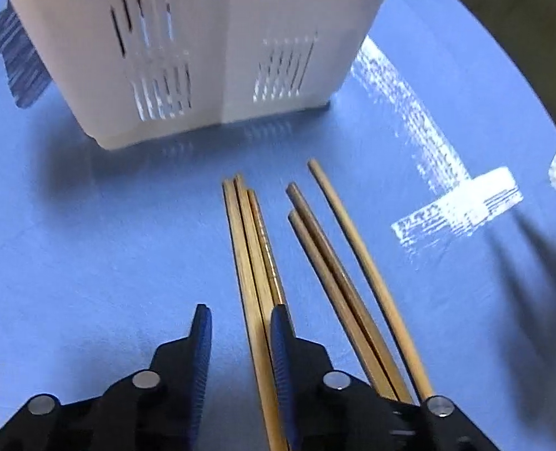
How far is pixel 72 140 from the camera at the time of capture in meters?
0.158

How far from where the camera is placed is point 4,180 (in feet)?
0.474

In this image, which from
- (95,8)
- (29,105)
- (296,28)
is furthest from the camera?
(29,105)

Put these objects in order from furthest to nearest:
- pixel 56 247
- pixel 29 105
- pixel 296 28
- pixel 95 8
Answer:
pixel 29 105 → pixel 56 247 → pixel 296 28 → pixel 95 8

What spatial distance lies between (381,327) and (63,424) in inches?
5.50

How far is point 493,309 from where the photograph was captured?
16.9 centimetres

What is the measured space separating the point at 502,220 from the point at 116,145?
234mm

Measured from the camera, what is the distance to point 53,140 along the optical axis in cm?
15.6

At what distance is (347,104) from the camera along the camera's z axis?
193 mm

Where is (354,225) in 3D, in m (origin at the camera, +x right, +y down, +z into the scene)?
(0.039, 0.000, 0.169)

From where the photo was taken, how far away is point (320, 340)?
0.149 m

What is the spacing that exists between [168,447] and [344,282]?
112mm

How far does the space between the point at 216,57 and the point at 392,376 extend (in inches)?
6.31

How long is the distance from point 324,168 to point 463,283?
0.101 metres

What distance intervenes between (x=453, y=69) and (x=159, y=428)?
290 mm

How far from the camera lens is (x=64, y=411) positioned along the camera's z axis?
6.2 cm

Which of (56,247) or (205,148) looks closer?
(56,247)

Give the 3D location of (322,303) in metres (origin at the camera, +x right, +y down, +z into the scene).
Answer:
(0.021, 0.036, 0.154)

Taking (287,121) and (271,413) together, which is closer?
(271,413)

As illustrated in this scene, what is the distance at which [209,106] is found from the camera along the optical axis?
0.153 metres

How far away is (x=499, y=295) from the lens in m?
0.173

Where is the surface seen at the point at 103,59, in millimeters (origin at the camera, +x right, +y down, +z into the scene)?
(-60, -60, 99)

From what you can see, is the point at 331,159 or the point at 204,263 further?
the point at 331,159
